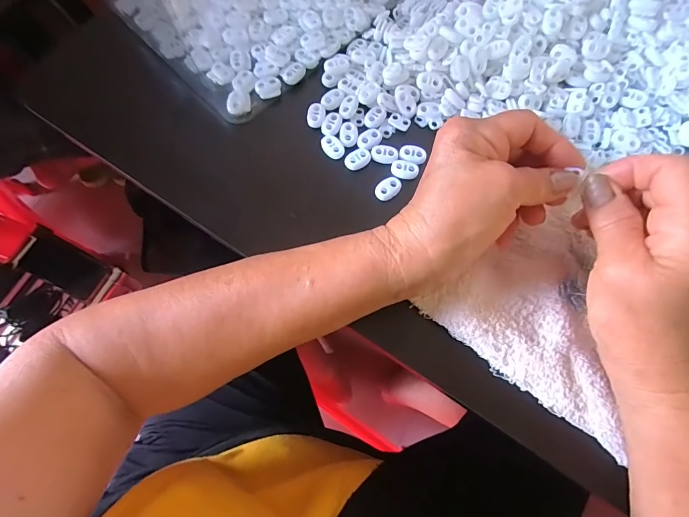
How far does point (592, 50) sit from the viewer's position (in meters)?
0.32

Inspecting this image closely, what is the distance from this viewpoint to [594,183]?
0.748ft

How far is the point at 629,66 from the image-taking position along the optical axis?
1.050 feet

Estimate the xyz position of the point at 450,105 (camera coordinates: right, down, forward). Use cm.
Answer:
(9.0, -13.0, 32.3)

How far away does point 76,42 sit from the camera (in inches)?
18.18

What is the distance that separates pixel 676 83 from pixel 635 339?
0.25m

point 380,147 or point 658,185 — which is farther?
point 380,147

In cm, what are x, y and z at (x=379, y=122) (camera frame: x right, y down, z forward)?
(3.0, -11.6, 32.5)

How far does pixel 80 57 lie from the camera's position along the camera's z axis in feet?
1.56

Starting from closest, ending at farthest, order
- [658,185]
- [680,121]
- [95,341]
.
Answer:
1. [658,185]
2. [95,341]
3. [680,121]

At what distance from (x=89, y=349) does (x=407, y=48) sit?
32.9 centimetres

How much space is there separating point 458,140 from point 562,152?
73mm

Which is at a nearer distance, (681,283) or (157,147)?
(681,283)

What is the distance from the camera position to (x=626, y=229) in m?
0.21

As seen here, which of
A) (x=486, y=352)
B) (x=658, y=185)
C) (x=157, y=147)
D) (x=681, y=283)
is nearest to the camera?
(x=681, y=283)

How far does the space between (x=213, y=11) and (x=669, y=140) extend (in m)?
0.41

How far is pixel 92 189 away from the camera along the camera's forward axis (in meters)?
1.15

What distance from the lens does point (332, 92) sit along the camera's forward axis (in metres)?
0.33

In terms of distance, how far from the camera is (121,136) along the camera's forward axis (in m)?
0.57

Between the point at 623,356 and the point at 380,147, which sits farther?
the point at 380,147

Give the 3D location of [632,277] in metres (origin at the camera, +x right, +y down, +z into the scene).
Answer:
(0.144, 0.009, 0.190)

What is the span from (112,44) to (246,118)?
31.5cm

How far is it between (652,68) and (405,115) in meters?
0.21
